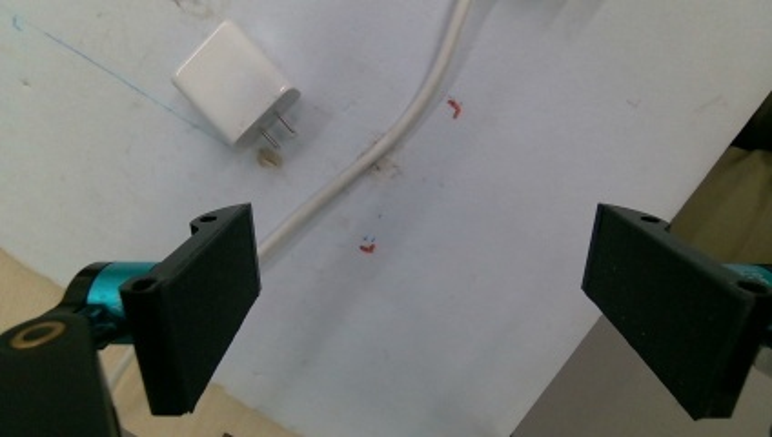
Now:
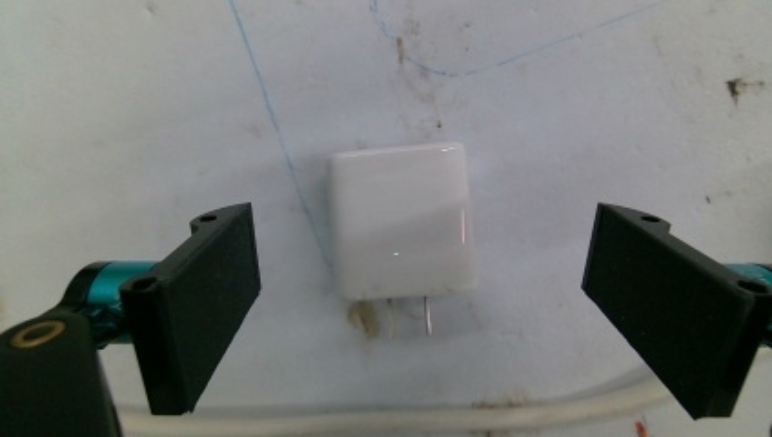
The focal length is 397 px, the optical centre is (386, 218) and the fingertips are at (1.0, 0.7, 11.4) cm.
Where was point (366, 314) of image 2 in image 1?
[269, 156]
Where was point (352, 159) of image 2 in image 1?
[183, 72]
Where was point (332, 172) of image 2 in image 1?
[180, 87]
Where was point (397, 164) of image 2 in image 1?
[206, 56]
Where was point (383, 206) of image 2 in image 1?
[216, 83]
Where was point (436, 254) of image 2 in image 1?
[257, 85]
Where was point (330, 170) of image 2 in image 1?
[179, 87]
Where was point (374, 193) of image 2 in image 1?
[207, 80]
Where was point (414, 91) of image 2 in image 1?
[198, 16]
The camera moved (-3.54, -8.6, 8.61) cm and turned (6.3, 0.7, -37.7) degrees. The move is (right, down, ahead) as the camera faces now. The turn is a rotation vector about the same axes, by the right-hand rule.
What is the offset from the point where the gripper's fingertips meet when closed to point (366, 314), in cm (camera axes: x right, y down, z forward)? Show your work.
Match in image 1: (269, 156)
Lens distortion: small
Corrected for the turn = (269, 156) rotated by (-6.3, -0.7, 37.7) degrees = (314, 138)
Parallax in y = 138 − 314 = -176 px
Pixels from centre = 138 − 218 = -80 px
Depth = (focal length × move down − pixels from centre × move ahead) ÷ parallax = (397 × (-8.6) − (-80) × 8.61) ÷ (-176) = (-3414.2 − (-688.8)) ÷ (-176) = -2725.4 ÷ (-176) = 15.5 cm
Right of the camera = (x − centre x) × depth ÷ focal length = (366 − 386) × 15.5 ÷ 397 = -0.8 cm
Down from the camera = (y − centre y) × depth ÷ focal length = (314 − 218) × 15.5 ÷ 397 = 3.7 cm
From the fingertips = (right, down, depth) − fingertips = (-0.8, 3.7, 15.5) − (1.0, 0.7, 11.4) = (-1.8, 3.0, 4.1) cm
Between the fingers? no
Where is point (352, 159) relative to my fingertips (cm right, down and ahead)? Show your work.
Match in image 1: (183, 72)
Lens distortion: small
Corrected for the turn = (183, 72) rotated by (-6.3, -0.7, 37.7) degrees = (300, 27)
Parallax in y = 27 − 159 = -132 px
Pixels from centre = 27 − 218 = -191 px
Depth = (focal length × move down − pixels from centre × move ahead) ÷ parallax = (397 × (-8.6) − (-191) × 8.61) ÷ (-132) = (-3414.2 − (-1644.51)) ÷ (-132) = -1769.69 ÷ (-132) = 13.4 cm
Right of the camera = (x − centre x) × depth ÷ focal length = (352 − 386) × 13.4 ÷ 397 = -1.1 cm
Down from the camera = (y − centre y) × depth ÷ focal length = (159 − 218) × 13.4 ÷ 397 = -2.0 cm
From the fingertips = (right, down, depth) − fingertips = (-1.1, -2.0, 13.4) − (1.0, 0.7, 11.4) = (-2.1, -2.7, 2.0) cm
Between the fingers? no
